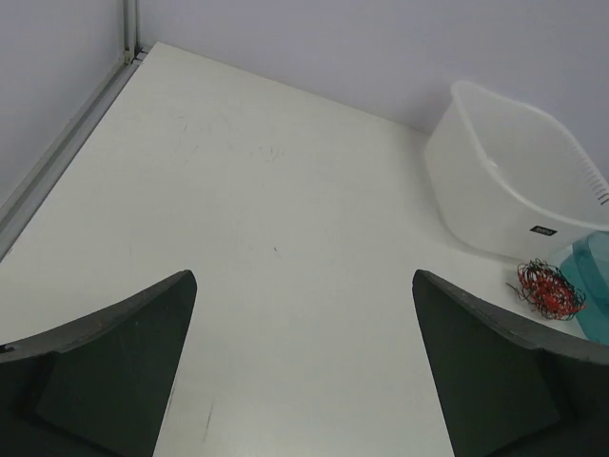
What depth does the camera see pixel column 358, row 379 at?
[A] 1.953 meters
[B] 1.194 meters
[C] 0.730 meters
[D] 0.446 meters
D
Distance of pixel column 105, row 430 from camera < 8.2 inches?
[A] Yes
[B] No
A
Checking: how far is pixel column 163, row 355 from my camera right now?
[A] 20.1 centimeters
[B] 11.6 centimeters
B
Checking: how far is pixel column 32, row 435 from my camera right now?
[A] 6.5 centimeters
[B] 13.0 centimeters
A
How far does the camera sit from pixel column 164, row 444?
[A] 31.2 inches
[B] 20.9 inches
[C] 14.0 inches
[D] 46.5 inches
C
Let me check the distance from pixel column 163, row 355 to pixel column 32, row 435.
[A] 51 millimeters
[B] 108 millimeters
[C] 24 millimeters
A
